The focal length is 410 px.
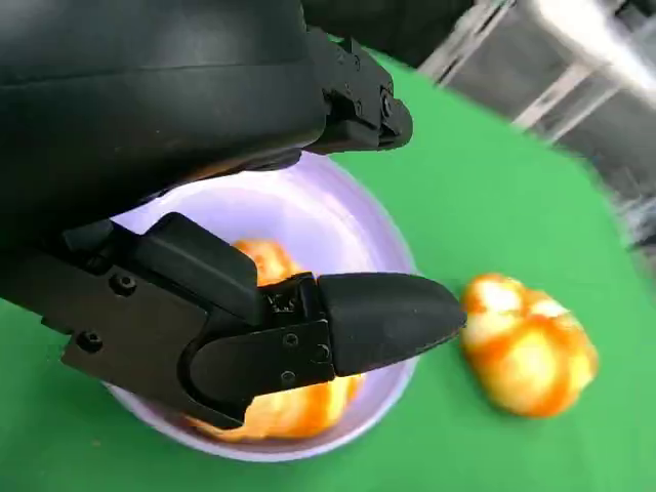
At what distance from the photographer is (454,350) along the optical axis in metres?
0.29

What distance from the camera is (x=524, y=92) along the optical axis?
8.751 ft

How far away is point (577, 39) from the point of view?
975mm

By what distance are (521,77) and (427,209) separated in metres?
2.97

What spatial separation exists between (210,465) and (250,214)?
144mm

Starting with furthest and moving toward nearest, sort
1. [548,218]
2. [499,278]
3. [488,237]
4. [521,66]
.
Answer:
1. [521,66]
2. [548,218]
3. [488,237]
4. [499,278]

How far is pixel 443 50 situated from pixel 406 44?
0.09m

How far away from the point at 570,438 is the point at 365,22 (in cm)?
84.0

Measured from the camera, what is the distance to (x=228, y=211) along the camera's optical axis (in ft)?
0.83

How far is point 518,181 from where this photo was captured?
48.2 centimetres

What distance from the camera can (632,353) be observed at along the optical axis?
396 mm

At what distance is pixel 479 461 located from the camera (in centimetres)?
24.9

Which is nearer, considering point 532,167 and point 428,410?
point 428,410

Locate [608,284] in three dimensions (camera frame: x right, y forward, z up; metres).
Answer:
(0.309, 0.450, -0.042)

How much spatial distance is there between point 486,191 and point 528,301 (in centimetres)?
16.1

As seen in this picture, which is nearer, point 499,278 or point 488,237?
point 499,278

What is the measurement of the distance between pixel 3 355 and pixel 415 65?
100.4cm

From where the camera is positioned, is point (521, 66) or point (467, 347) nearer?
point (467, 347)

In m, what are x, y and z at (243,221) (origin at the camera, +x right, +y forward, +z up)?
(-0.056, 0.254, 0.016)

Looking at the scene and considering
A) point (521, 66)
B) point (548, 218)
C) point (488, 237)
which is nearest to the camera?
point (488, 237)

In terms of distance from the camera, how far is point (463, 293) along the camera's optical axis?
307 millimetres

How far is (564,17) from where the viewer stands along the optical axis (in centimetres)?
102.5

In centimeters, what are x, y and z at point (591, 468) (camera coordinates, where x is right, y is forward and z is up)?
(18.7, 28.9, -16.1)
